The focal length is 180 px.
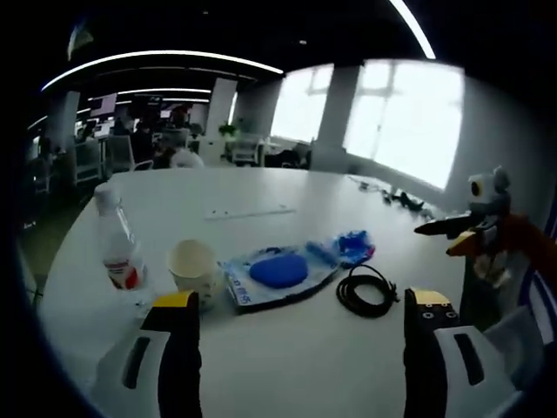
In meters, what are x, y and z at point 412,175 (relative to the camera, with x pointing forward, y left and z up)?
(2.032, -1.498, 0.503)

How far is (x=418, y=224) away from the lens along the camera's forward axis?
0.79m

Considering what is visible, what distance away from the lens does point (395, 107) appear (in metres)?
2.01

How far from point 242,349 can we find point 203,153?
3.06 meters

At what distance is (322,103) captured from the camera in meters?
3.03

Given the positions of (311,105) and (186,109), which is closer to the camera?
(311,105)

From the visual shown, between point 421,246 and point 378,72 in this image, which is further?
point 378,72

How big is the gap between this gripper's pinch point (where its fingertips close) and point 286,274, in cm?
18.6

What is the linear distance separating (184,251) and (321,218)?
1.480 ft

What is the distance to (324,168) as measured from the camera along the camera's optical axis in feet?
5.22

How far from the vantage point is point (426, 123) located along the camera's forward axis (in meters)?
1.72

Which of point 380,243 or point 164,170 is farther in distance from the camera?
point 164,170

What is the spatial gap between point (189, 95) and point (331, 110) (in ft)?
14.59

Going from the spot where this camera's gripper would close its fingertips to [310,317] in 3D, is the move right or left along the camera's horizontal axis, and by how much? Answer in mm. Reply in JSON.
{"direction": "right", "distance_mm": 23}

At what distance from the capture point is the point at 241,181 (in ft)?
2.56

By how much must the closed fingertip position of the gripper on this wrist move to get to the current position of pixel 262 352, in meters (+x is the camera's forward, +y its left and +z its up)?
(0.054, 0.039, -0.118)

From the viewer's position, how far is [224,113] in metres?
4.70

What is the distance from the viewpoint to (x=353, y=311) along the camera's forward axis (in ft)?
0.87

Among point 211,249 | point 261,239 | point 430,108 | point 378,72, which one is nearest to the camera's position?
point 211,249

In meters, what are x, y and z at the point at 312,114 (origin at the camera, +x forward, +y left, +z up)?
(3.261, -0.318, 1.960)

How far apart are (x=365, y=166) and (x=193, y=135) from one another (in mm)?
2756

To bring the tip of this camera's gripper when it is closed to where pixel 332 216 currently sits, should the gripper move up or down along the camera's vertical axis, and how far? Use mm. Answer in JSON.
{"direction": "up", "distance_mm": 43}

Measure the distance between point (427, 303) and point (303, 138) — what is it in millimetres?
3819

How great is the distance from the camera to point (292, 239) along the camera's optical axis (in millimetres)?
441

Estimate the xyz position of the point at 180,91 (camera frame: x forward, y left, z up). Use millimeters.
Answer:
(3809, 3496, 3707)

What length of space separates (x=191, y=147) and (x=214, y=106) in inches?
117.55

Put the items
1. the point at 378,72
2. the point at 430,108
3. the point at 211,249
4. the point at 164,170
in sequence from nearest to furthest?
the point at 211,249 < the point at 164,170 < the point at 430,108 < the point at 378,72
